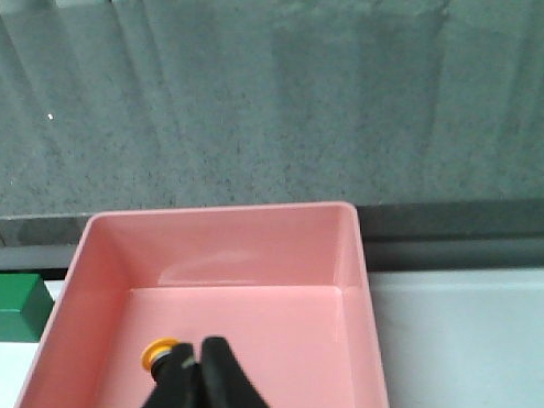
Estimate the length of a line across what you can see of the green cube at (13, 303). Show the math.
Actual span ≈ 6.5 cm
Edges: (13, 274), (13, 341)
Span in the image = 341 − 274 = 67 px
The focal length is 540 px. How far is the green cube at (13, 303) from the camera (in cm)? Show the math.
Depth = focal length × actual span ÷ span in the image = 540 × 6.5 ÷ 67 = 52.4 cm
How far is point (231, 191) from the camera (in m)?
0.519
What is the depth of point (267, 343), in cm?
49.1
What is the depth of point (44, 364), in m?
0.399
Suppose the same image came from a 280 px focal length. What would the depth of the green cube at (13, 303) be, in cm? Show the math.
Depth = focal length × actual span ÷ span in the image = 280 × 6.5 ÷ 67 = 27.2 cm
